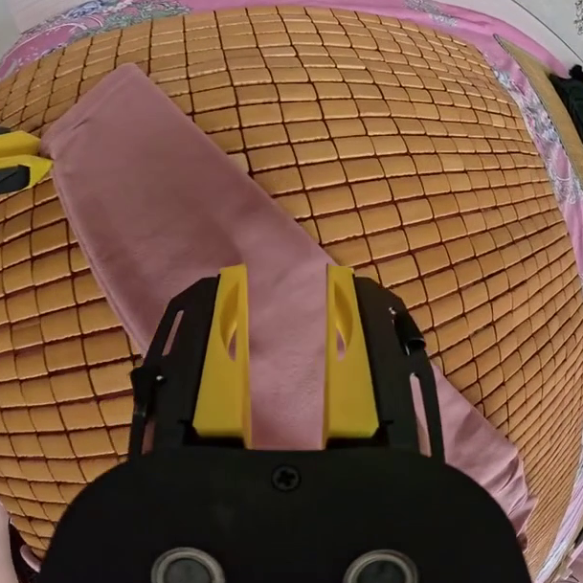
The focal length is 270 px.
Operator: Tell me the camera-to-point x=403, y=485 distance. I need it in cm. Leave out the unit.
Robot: 4.5
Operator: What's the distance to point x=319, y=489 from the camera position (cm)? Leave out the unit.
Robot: 4.6
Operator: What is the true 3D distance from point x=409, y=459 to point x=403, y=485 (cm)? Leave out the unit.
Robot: 0.6
